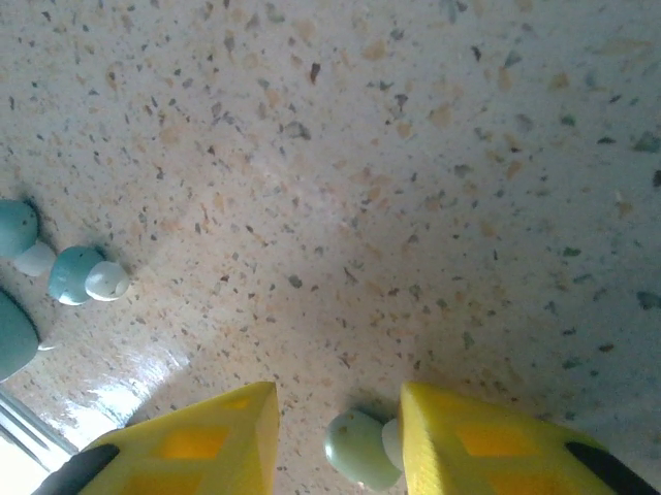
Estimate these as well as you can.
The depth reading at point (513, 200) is 7.0 cm.
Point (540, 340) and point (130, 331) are 13.2 cm apart.
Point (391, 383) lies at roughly 10.0 cm from the camera.
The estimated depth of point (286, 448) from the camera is 13.2 cm.
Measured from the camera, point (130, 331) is 14.5 cm away.
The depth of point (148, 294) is 13.0 cm.
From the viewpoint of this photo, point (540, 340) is 7.9 cm away.
